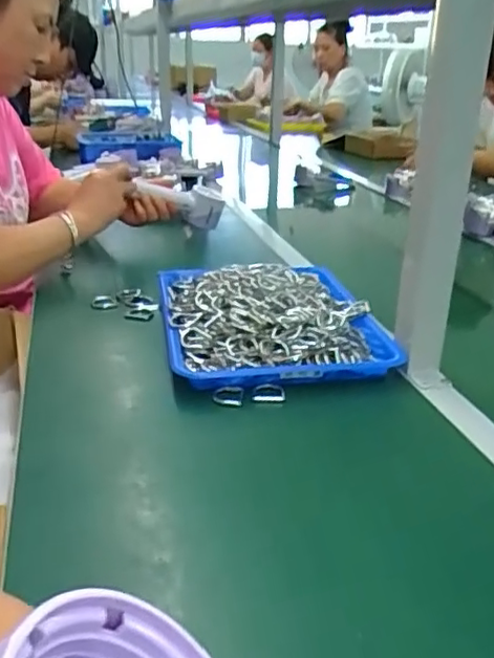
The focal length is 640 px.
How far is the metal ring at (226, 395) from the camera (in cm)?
64.1
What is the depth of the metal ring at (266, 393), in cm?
64.7
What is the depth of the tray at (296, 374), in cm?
79.5
